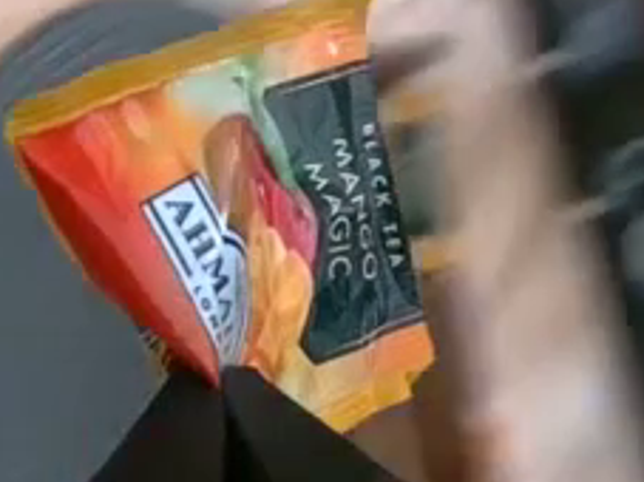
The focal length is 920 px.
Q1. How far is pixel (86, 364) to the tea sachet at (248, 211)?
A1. About 15.0 cm.

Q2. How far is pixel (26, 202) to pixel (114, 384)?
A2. About 5.8 cm.

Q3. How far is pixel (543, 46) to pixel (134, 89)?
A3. About 59.8 cm.

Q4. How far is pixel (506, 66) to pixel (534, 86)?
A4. About 5.3 cm.

